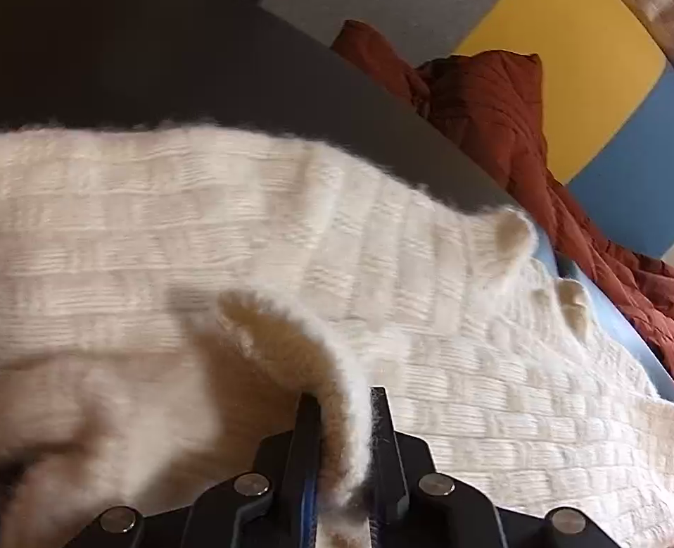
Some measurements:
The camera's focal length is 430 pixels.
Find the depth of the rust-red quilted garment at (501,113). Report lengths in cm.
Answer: 57.6
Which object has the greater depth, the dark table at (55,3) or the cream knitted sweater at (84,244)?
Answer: dark table
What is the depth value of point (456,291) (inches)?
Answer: 8.4
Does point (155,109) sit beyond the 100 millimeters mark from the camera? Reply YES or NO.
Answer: YES.
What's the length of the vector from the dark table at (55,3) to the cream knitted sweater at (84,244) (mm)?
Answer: 206
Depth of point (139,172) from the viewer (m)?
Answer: 0.152
